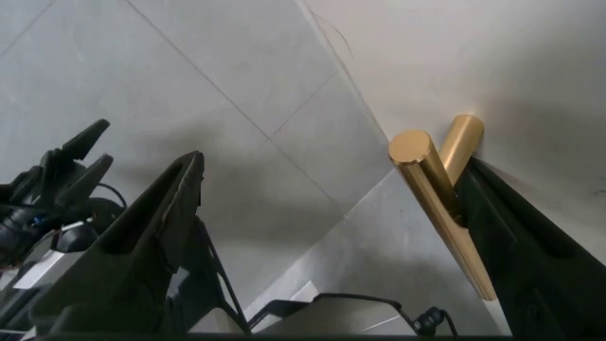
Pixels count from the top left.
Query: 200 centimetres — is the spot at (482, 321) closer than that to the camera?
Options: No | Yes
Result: Yes
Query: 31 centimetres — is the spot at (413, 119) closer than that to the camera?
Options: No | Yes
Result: No
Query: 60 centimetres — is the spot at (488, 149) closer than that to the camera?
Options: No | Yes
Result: Yes
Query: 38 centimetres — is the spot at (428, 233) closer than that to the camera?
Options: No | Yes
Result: No
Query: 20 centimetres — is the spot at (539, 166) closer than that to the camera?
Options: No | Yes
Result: No
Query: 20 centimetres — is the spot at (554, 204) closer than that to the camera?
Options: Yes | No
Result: No
